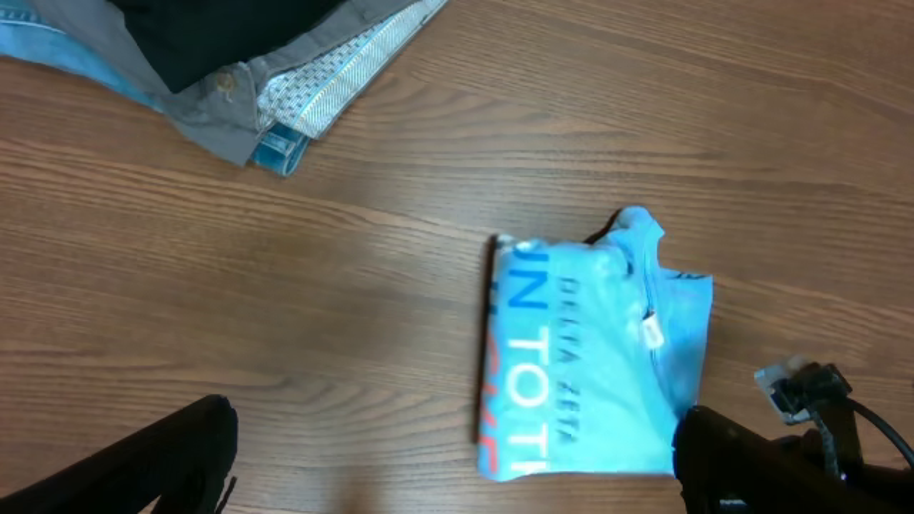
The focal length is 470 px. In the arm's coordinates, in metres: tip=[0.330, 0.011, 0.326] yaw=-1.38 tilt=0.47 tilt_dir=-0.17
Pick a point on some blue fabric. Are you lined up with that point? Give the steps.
Blue fabric: at (33, 42)
Going straight down, the gripper lands at: (394, 288)
Offset right in the picture ≈ -0.264 m
Offset up in the picture ≈ 0.187 m
Picture right, in the arm's axes = (cos(yaw), sin(yaw)) = (cos(-1.38), sin(-1.38)) = (0.190, -0.982)
Picture up, in the arm's axes = (-sin(yaw), cos(yaw)) = (0.982, 0.190)
Move = offset right × picture right + offset up × picture up = -0.264 × (0.190, -0.982) + 0.187 × (0.982, 0.190) = (0.133, 0.295) m
New position = tip + move = (0.330, 0.011) + (0.133, 0.295) = (0.463, 0.306) m
Length of the move = √(0.133² + 0.295²) = 0.324 m
Lined up (within 0.02 m)? 0.324 ≥ 0.02, so no
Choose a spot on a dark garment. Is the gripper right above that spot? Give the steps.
Dark garment: at (197, 36)
Going straight down, the gripper lands at: (394, 288)
Offset right in the picture ≈ -0.125 m
Offset up in the picture ≈ 0.166 m
Picture right, in the arm's axes = (cos(yaw), sin(yaw)) = (cos(-1.38), sin(-1.38)) = (0.190, -0.982)
Picture up, in the arm's axes = (-sin(yaw), cos(yaw)) = (0.982, 0.190)
Move = offset right × picture right + offset up × picture up = -0.125 × (0.190, -0.982) + 0.166 × (0.982, 0.190) = (0.139, 0.154) m
New position = tip + move = (0.330, 0.011) + (0.139, 0.154) = (0.469, 0.165) m
Length of the move = √(0.139² + 0.154²) = 0.207 m
Lined up (within 0.02 m)? 0.207 ≥ 0.02, so no
